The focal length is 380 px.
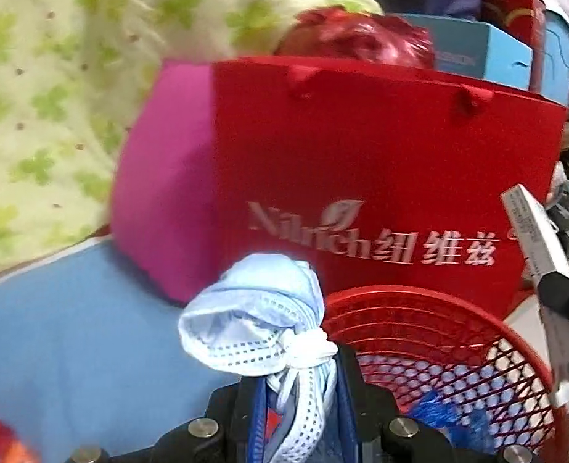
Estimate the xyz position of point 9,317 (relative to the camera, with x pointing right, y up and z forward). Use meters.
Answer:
(-0.447, -0.129, 0.483)

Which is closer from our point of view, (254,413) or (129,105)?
(254,413)

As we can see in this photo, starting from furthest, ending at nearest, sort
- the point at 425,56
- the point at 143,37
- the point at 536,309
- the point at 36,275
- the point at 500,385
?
the point at 536,309
the point at 143,37
the point at 36,275
the point at 425,56
the point at 500,385

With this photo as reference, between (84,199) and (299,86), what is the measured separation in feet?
2.34

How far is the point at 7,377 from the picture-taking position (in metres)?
0.37

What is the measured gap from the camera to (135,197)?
53.9 centimetres

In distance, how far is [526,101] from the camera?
25.1 centimetres

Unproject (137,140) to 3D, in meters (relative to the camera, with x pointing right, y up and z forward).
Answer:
(-0.244, 0.154, 0.586)

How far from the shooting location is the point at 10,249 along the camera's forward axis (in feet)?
2.21

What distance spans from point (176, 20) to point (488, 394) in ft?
2.51

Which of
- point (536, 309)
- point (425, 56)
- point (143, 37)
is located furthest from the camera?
point (536, 309)

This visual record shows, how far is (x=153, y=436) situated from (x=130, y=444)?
26 millimetres

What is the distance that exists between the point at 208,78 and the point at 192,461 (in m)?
0.56

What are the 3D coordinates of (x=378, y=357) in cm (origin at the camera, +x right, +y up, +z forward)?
(9.2, -12.2, 34.6)

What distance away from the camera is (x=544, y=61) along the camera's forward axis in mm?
671

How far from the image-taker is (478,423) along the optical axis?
0.849ft

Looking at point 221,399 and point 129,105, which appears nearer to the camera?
point 221,399

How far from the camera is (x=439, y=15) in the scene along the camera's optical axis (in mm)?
580

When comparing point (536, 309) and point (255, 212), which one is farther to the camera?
point (536, 309)

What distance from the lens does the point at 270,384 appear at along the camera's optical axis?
0.11 m

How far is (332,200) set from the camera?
32.6 cm

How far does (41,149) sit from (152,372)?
686 millimetres

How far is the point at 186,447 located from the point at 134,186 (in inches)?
21.21
